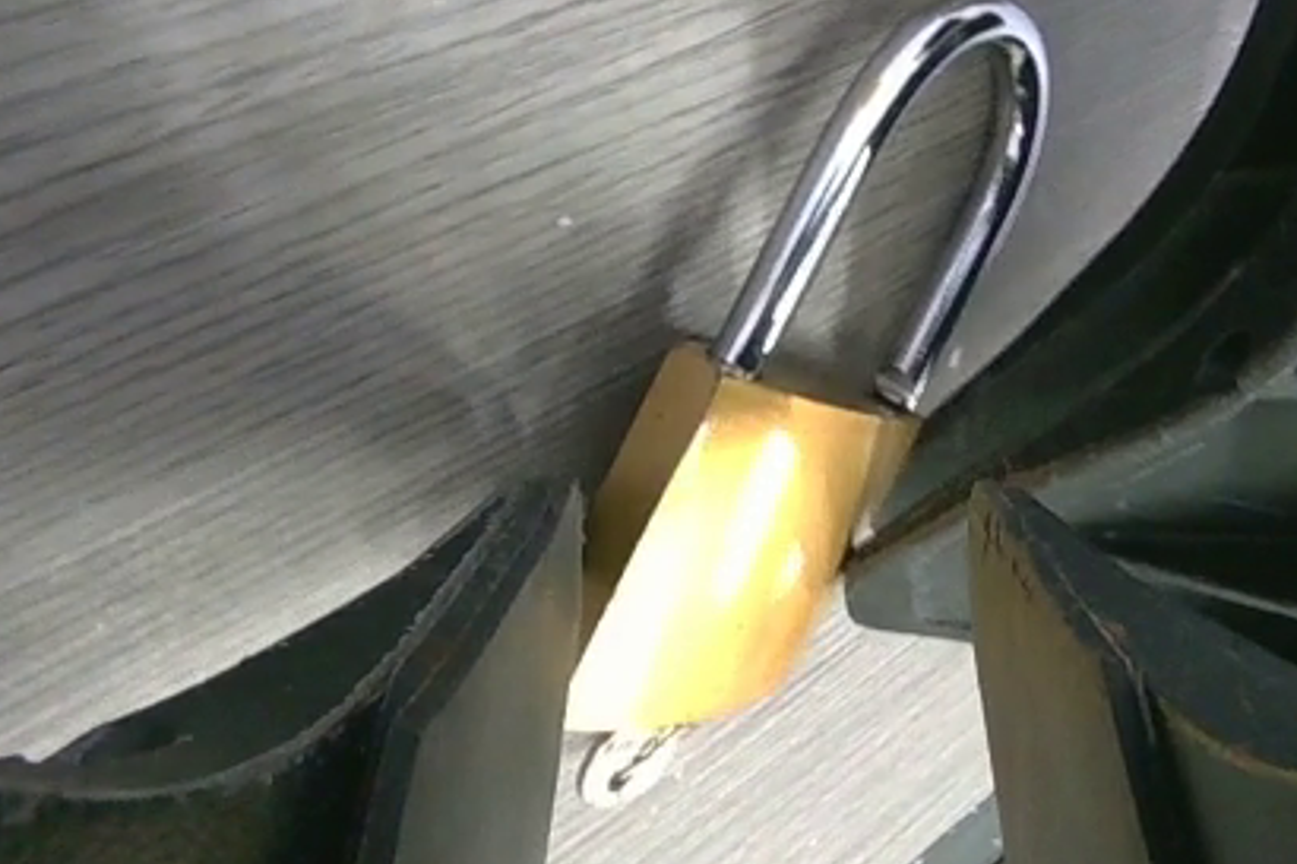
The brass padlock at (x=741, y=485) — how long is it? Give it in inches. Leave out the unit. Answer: 4.5
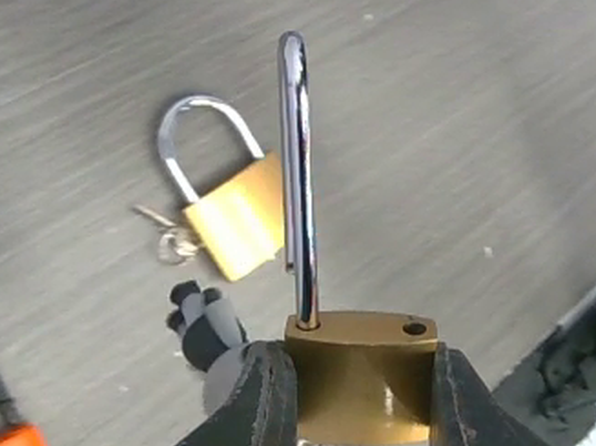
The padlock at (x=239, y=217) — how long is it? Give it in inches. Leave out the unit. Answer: 4.0
